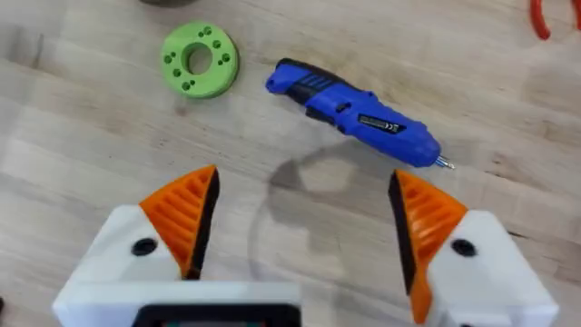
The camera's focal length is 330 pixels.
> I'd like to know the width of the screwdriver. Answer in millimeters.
about 51 mm
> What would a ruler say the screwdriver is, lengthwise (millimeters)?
about 200 mm
